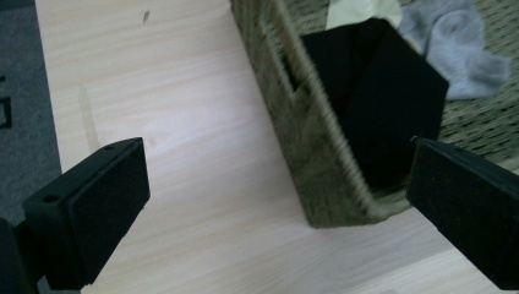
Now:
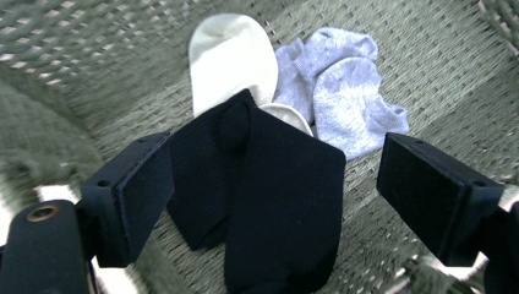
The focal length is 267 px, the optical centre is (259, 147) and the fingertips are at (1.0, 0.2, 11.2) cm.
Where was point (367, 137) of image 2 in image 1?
[466, 83]
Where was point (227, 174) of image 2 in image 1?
[353, 65]
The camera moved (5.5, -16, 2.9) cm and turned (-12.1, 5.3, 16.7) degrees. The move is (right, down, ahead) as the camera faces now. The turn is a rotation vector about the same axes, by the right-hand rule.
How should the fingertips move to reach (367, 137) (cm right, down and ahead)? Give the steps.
Match in image 1: (466, 83)
Lens distortion: small
Without the rotation = (466, 83) rotated by (12.1, -5.3, -16.7) degrees = (412, -31)
Shift in y = -31 - 137 = -168 px
Pixels from centre = -31 - 147 = -178 px
Depth = (focal length * move down - pixels from centre * move ahead) / shift = (267 * (-16) - (-178) * 2.9) / (-168) = (-4272 - (-516.2)) / (-168) = -3755.8 / (-168) = 22.4 cm
Right of the camera = (x - centre x) * depth / focal length = (367 - 259) * 22.4 / 267 = 9.1 cm
Down from the camera = (y - centre y) * depth / focal length = (137 - 147) * 22.4 / 267 = -0.8 cm
From the fingertips = (right, down, depth) - fingertips = (9.1, -0.8, 22.4) - (1.0, 0.2, 11.2) = (8.1, -1.0, 11.2) cm
If I closed now, would that point be between the fingertips? no
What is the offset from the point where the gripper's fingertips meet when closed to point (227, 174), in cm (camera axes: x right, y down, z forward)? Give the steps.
Match in image 1: (353, 65)
Lens distortion: small
Without the rotation = (353, 65) rotated by (12.1, -5.3, -16.7) degrees = (297, -21)
Shift in y = -21 - 174 = -195 px
Pixels from centre = -21 - 147 = -168 px
Depth = (focal length * move down - pixels from centre * move ahead) / shift = (267 * (-16) - (-168) * 2.9) / (-195) = (-4272 - (-487.2)) / (-195) = -3784.8 / (-195) = 19.4 cm
Right of the camera = (x - centre x) * depth / focal length = (227 - 259) * 19.4 / 267 = -2.3 cm
Down from the camera = (y - centre y) * depth / focal length = (174 - 147) * 19.4 / 267 = 2.0 cm
From the fingertips = (right, down, depth) - fingertips = (-2.3, 2.0, 19.4) - (1.0, 0.2, 11.2) = (-3.3, 1.8, 8.2) cm
If I closed now, would that point be between the fingertips? no
